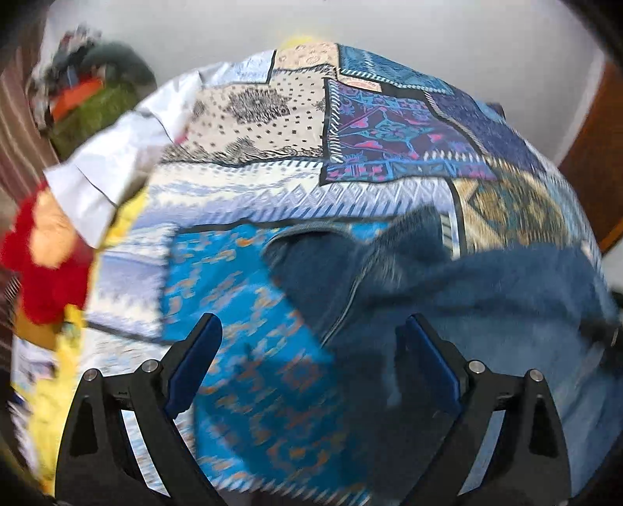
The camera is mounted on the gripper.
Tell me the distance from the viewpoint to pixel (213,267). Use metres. Roughly 0.195 m.
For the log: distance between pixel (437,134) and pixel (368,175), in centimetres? 14.6 cm or so.
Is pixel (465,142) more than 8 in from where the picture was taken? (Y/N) Y
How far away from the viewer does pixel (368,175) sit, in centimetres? Roughly 22.8 cm.
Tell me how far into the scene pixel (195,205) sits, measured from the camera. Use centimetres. 23.3 cm.
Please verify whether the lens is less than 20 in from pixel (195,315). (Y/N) Y
